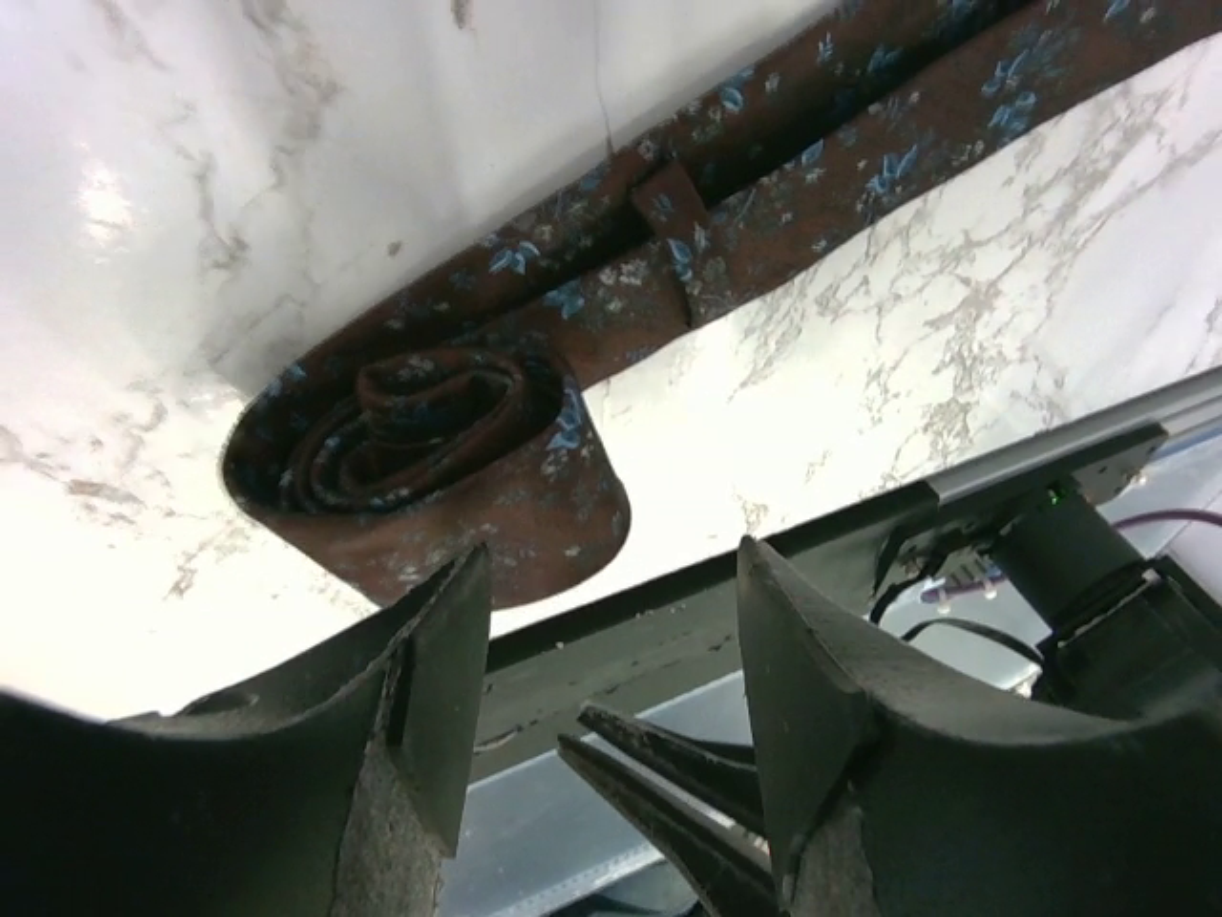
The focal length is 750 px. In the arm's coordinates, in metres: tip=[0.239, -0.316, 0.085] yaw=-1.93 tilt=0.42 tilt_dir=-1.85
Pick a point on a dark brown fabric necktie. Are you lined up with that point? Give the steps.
Dark brown fabric necktie: pixel (430, 434)
Going straight down, the gripper lands at: (574, 482)
Gap right in the image ~ -0.025 m
Gap up in the image ~ 0.000 m
Image right, in the arm's axes = (cos(yaw), sin(yaw)) = (cos(-1.93), sin(-1.93)) = (-0.352, -0.936)
Image up, in the arm's axes = (-sin(yaw), cos(yaw)) = (0.936, -0.352)
Move = gap right * image right + gap up * image up = -0.025 * (-0.352, -0.936) + 0.000 * (0.936, -0.352) = (0.009, 0.023) m
Goal = tip + move = (0.239, -0.316) + (0.009, 0.023) = (0.248, -0.293) m
Distance to move = sqrt(0.009**2 + 0.023**2) = 0.025 m
Lined up (within 0.02 m)? 0.025 >= 0.02, so no
